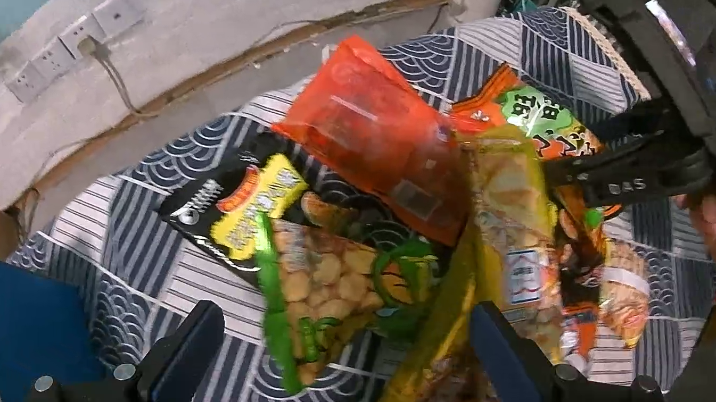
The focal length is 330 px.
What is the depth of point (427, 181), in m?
0.212
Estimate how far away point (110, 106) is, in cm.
60.8
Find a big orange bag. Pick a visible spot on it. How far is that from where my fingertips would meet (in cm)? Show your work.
Where the fingertips would meet: at (343, 297), depth: about 13.1 cm
Big orange bag: at (360, 116), depth: about 21.7 cm
Forward = object depth - fingertip depth = 21.7 - 13.1 = 8.6 cm
Right of the fingertips: about 1.1 cm
Down from the fingertips: about -10.0 cm
Distance = sqrt(forward^2 + right^2 + down^2) = sqrt(8.6^2 + 1.1^2 + (-10.0)^2) = 13.2 cm
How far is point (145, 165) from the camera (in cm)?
21.4
